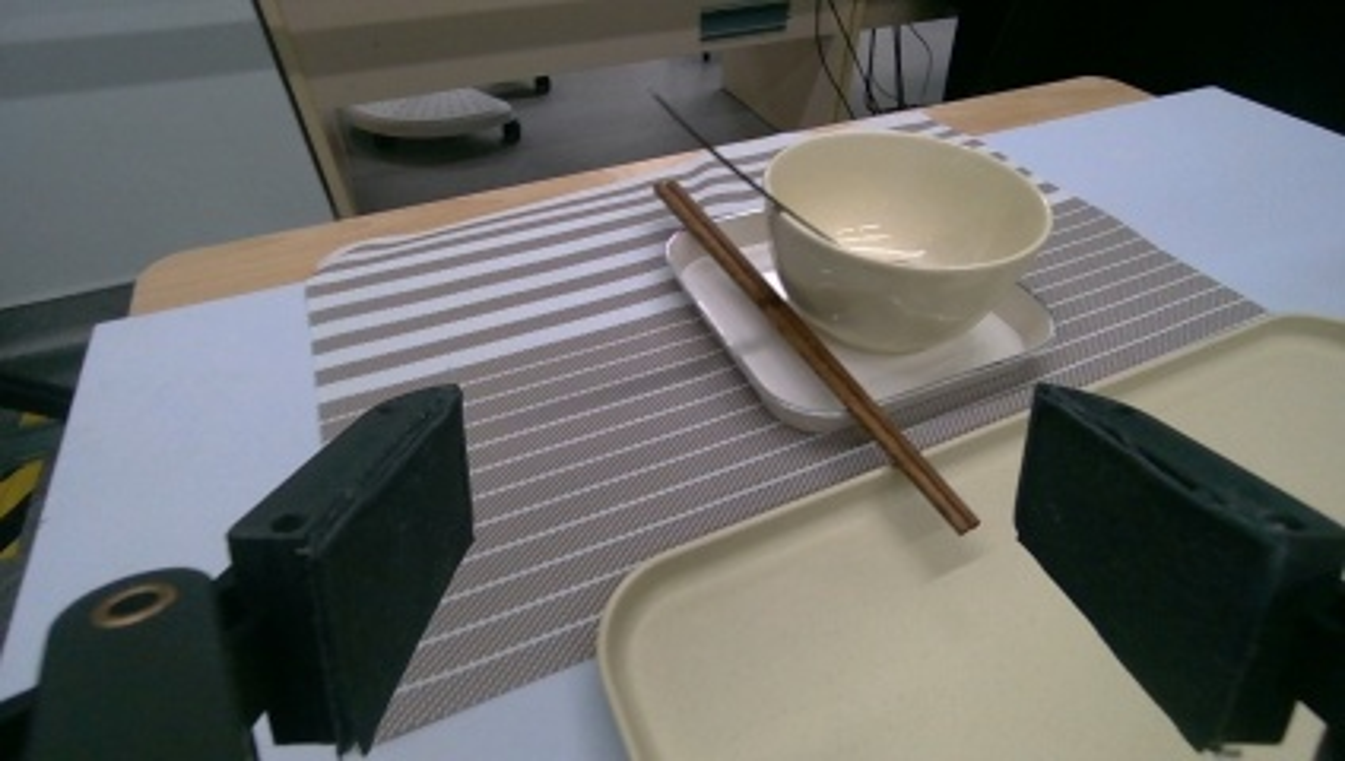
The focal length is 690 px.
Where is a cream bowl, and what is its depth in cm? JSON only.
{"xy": [931, 214], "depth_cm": 34.0}
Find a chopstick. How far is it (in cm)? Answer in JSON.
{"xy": [867, 413], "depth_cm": 26.1}
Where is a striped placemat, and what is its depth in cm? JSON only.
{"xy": [524, 305], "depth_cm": 34.5}
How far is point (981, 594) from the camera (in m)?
0.228
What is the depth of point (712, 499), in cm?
25.8
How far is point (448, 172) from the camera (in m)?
1.699
